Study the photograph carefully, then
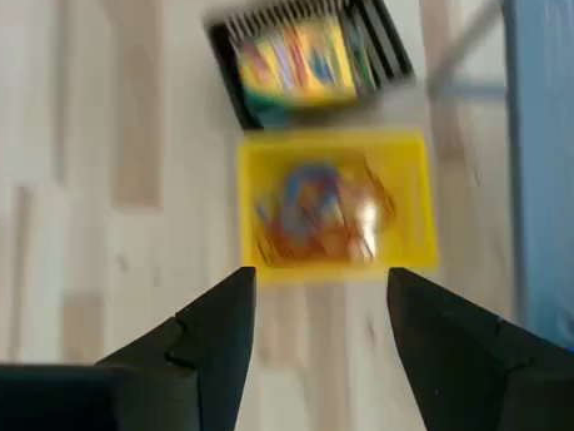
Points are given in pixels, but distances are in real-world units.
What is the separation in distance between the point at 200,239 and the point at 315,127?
15.2 centimetres

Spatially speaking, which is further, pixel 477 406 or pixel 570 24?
pixel 570 24

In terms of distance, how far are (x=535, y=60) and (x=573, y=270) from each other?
123 mm

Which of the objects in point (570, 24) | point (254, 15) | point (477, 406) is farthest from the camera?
point (254, 15)

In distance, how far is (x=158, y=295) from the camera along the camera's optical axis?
366 mm

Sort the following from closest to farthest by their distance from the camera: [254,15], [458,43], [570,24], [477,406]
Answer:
[477,406] → [570,24] → [254,15] → [458,43]

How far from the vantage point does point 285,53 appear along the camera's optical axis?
363mm

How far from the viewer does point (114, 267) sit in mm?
368

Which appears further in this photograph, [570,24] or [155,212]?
[155,212]

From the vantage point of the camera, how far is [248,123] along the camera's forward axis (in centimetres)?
33.6

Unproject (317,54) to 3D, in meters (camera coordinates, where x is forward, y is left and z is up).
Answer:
(0.362, -0.027, 0.144)

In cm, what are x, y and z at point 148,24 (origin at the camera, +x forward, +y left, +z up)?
(40.1, 13.8, 19.0)

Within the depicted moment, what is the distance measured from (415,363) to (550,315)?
17.5cm

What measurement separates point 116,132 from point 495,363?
0.39 meters

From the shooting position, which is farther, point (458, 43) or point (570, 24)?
point (458, 43)

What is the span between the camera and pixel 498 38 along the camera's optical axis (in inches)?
16.16

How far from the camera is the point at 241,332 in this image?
8.6 centimetres

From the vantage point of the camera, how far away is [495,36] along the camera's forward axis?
41.1 centimetres

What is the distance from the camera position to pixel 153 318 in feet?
1.19

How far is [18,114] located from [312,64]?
0.28m

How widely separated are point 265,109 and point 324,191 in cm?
8.9

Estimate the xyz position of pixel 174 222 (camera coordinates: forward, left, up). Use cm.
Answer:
(37.6, 10.4, -0.6)

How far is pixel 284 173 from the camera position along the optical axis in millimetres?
370
